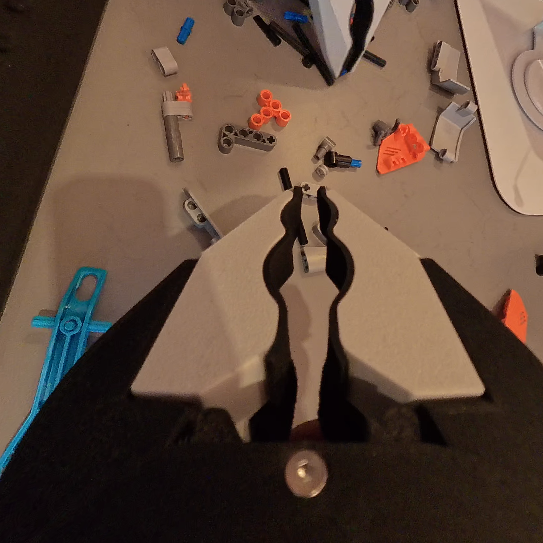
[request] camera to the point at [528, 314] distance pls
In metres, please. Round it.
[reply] Maybe 0.25 metres.
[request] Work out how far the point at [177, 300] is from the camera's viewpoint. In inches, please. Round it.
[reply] 3 inches.
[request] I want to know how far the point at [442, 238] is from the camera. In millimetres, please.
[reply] I'd say 237 millimetres.
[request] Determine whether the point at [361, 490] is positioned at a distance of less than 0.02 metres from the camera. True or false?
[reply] False
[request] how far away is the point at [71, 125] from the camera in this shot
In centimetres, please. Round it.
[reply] That's 18 centimetres.
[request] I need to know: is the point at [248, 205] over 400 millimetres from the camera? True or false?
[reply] False
